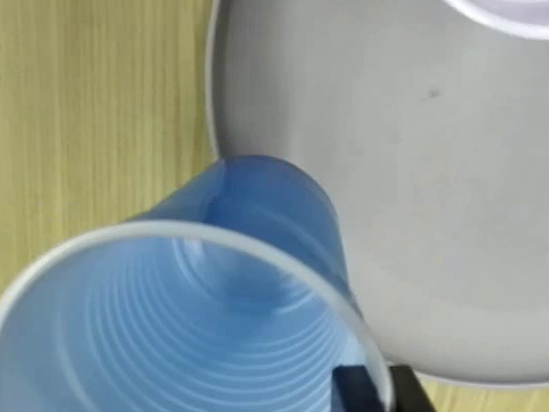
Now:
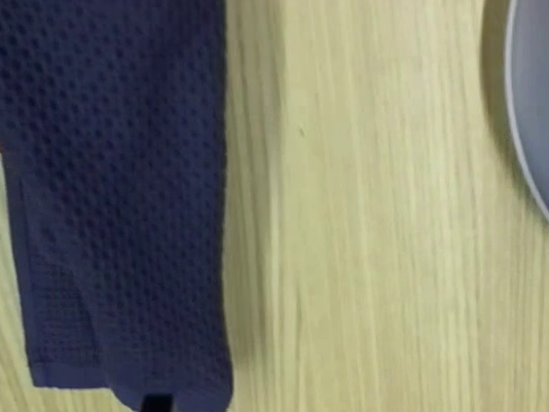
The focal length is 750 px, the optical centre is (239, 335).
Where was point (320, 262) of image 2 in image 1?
[9, 219]
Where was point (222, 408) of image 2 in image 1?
out of view
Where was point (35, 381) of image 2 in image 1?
out of view
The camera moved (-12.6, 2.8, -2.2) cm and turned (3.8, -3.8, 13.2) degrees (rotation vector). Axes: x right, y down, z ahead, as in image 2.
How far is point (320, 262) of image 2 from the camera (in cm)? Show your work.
Same point in image 1: (9, 219)
Lens distortion: small
Without the rotation = (9, 219) rotated by (-3.8, 3.8, -13.2) degrees = (49, 319)
Shift in x = 49 - 320 = -271 px
Pixels from centre = 49 - 239 = -190 px
Depth = (focal length * move right - pixels from centre * move ahead) / shift = (750 * (-12.6) - (-190) * (-2.2)) / (-271) = (-9450 - 418) / (-271) = -9868 / (-271) = 36.4 cm
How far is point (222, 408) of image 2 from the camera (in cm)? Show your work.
Same point in image 1: out of view, so can't triangulate
Depth by eye ≈ 34.7 cm
